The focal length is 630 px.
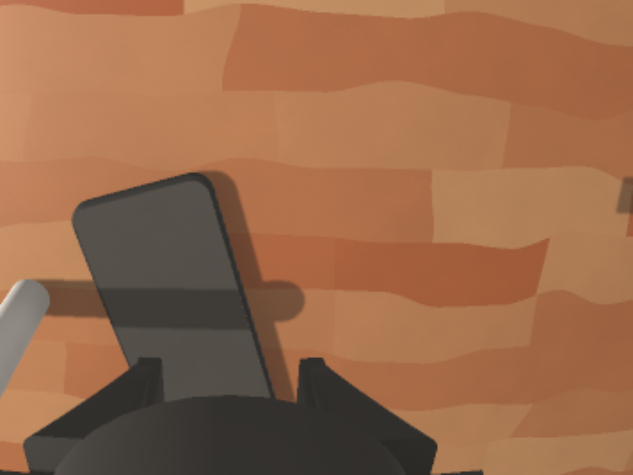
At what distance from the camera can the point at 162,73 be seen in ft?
0.857

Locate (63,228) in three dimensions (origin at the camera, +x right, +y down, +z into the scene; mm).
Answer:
(-121, -4, 284)

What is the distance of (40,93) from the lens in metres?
0.257

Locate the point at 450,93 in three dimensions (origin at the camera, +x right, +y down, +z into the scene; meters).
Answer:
(0.062, -0.065, 0.279)

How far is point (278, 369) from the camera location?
32.8 cm

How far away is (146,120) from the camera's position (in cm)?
26.9

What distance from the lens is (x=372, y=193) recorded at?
294 mm

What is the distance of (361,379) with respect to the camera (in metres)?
0.337

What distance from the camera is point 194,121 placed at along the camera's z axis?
10.69 inches

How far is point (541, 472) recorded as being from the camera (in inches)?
15.21

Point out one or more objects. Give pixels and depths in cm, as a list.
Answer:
- phone [175,285]: 29.3 cm
